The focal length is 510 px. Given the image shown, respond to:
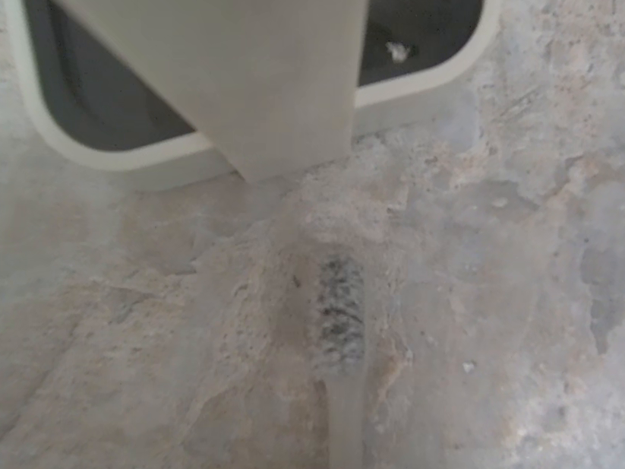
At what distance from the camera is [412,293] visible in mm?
94

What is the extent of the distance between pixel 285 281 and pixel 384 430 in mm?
31

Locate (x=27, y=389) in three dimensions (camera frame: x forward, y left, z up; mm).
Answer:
(97, 51, -26)

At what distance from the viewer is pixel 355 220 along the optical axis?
0.312 ft

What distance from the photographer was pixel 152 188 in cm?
9.5

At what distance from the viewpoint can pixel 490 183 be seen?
0.309 ft

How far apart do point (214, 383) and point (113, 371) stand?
1.8cm

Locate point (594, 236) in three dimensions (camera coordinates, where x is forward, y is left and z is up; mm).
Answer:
(93, -54, 0)

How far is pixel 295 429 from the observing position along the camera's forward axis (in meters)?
0.094

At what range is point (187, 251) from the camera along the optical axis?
96 mm

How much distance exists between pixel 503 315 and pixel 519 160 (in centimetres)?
2.8

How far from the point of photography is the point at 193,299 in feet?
0.314

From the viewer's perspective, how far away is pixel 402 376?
9.4 centimetres

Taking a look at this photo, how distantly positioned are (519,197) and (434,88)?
0.027 m

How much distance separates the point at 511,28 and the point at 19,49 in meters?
0.088

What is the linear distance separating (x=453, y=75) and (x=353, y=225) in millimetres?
31

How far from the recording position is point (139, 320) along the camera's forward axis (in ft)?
0.315

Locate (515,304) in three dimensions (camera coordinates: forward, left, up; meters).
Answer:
(0.093, -0.038, -0.012)
